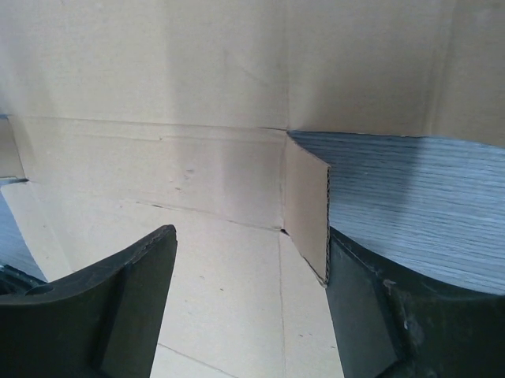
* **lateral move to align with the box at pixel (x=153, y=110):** left by 57 mm
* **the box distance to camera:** 193 mm
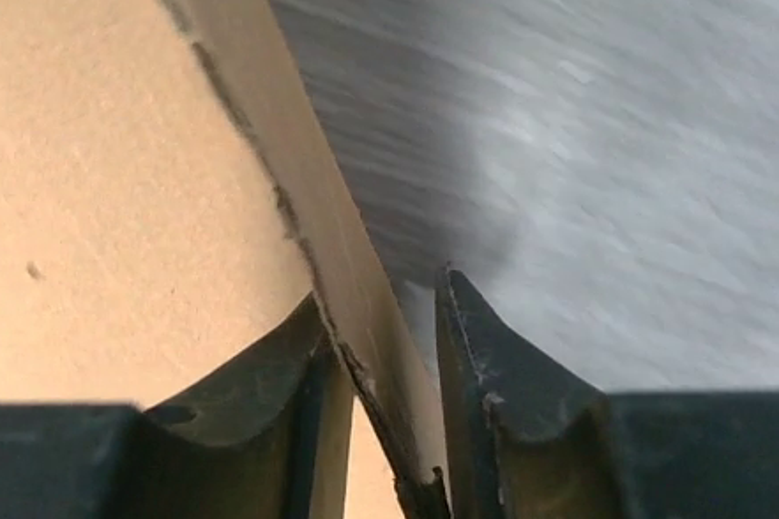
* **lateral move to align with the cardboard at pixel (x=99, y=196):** left by 59 mm
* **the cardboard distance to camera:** 140 mm
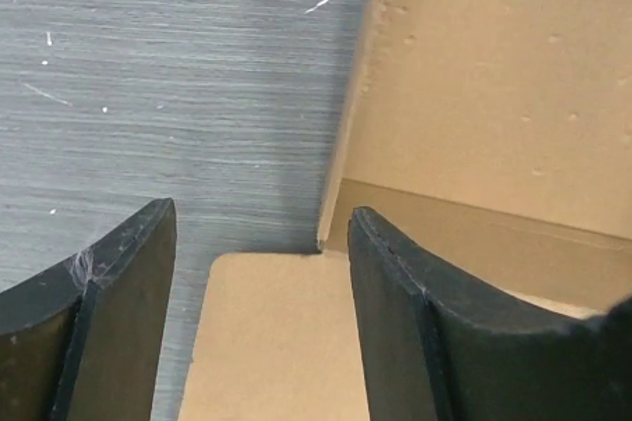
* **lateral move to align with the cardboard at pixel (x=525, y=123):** right by 144 mm
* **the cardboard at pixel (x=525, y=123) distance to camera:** 297 mm
